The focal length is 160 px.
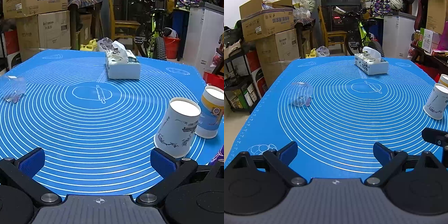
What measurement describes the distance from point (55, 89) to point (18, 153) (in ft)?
0.673

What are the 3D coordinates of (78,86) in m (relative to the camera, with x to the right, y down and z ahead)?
(-0.084, -0.064, 0.418)

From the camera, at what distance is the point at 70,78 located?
45.6cm

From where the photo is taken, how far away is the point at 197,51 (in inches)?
51.69

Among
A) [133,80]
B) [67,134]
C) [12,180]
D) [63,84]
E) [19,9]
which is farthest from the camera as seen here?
[19,9]

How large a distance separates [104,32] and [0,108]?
209.1cm

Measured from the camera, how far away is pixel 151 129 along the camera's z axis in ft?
0.991

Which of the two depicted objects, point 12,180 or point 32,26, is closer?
point 12,180

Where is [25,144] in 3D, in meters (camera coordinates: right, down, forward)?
(-0.144, 0.055, 0.252)

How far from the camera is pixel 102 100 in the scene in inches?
14.69

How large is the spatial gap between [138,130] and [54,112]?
0.170m

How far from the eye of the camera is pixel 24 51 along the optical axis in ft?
3.541

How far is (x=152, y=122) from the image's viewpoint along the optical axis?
0.320 m

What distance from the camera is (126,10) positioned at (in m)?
2.662

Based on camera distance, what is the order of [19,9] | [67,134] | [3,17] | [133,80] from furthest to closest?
1. [3,17]
2. [19,9]
3. [133,80]
4. [67,134]

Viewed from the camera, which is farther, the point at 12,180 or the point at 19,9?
the point at 19,9

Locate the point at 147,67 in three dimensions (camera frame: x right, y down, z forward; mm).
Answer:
(124, -153, 555)

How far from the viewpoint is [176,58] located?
2.057m

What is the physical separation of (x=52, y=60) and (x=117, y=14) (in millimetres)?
2471

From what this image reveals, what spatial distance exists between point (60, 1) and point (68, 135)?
120.3 centimetres

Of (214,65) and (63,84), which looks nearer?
(63,84)

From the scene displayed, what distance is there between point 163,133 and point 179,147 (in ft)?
0.108

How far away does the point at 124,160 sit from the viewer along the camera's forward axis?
0.243 meters
